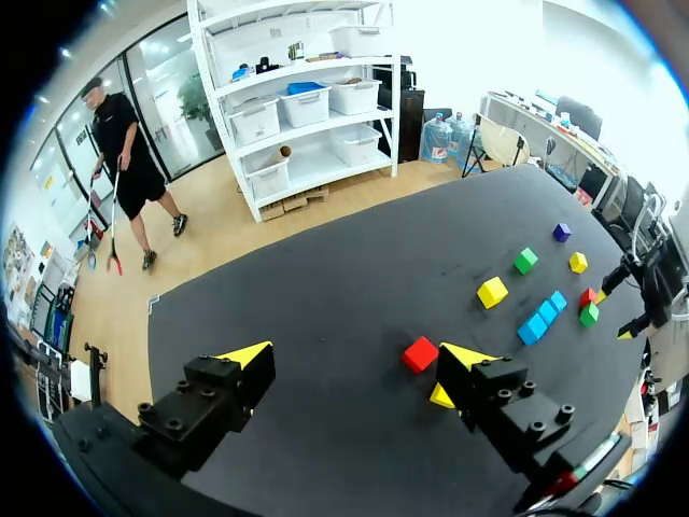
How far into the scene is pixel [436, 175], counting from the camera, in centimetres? 177.1 cm
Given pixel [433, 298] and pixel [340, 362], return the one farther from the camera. pixel [433, 298]
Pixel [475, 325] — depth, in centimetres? 27.4 cm
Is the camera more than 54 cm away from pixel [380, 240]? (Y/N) N
